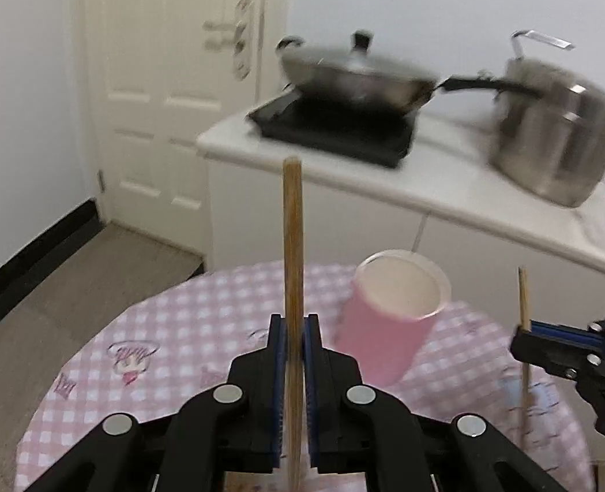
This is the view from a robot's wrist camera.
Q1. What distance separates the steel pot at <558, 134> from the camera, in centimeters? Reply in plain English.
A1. The steel pot at <558, 134> sits 48.0 cm from the camera.

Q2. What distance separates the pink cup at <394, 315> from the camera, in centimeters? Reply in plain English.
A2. The pink cup at <394, 315> sits 26.3 cm from the camera.

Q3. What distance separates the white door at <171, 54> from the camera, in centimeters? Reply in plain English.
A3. The white door at <171, 54> sits 102.0 cm from the camera.

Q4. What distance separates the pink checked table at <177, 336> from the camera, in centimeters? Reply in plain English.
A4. The pink checked table at <177, 336> sits 35.1 cm from the camera.

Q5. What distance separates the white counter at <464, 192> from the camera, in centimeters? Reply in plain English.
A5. The white counter at <464, 192> sits 53.3 cm from the camera.

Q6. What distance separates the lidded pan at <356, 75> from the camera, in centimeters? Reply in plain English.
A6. The lidded pan at <356, 75> sits 52.5 cm from the camera.

